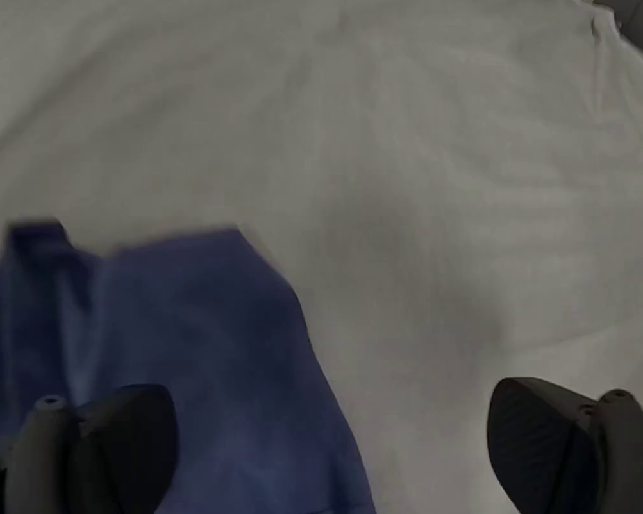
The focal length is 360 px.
how far is the point at (297, 243) from the point at (209, 182) in real life
(in mm)
66 millimeters

Which object lies further away from the lens, the point at (367, 357) or the point at (476, 50)?
The point at (476, 50)

Given 200 millimeters, is the point at (234, 10) nearer the camera than that?
No

From this vantage point, how far off is the point at (209, 182)? (in mm)
206 millimeters

Depth of the point at (459, 388) from the viewer? (in mm)
160 millimeters

